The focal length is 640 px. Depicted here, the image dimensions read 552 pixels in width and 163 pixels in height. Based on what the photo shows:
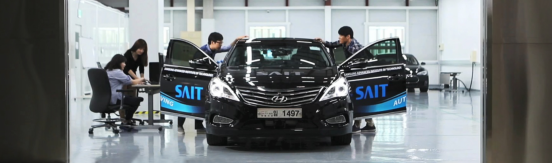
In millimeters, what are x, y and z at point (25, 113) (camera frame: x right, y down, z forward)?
(-1829, 234, 4654)

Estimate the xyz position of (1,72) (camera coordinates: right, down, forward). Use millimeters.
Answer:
(-1999, -64, 4627)

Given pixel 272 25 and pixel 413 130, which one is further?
pixel 272 25

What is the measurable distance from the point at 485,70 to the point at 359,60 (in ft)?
9.57

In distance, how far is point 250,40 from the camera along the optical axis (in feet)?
24.1

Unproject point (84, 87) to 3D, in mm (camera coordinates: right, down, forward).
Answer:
(-4797, 139, 15904)

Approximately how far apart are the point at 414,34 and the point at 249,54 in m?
17.8

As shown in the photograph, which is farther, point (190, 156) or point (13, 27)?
point (190, 156)

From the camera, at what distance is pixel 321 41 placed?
7.52 m

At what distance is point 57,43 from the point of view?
458 cm

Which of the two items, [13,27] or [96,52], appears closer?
[13,27]

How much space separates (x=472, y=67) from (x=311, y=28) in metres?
6.90

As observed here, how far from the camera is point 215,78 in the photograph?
257 inches

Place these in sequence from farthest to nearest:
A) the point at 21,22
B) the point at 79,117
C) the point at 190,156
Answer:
the point at 79,117 → the point at 190,156 → the point at 21,22

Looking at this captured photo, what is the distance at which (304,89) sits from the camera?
619 cm

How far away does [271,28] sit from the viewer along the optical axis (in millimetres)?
23939

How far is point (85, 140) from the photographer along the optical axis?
7463mm

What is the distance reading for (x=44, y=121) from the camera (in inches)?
183

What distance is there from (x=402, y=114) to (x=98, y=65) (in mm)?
5276

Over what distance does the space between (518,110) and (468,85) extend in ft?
54.0

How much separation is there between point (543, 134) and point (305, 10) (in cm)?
1980

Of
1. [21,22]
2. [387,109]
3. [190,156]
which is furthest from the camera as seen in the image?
[387,109]

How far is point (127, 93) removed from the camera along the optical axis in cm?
917
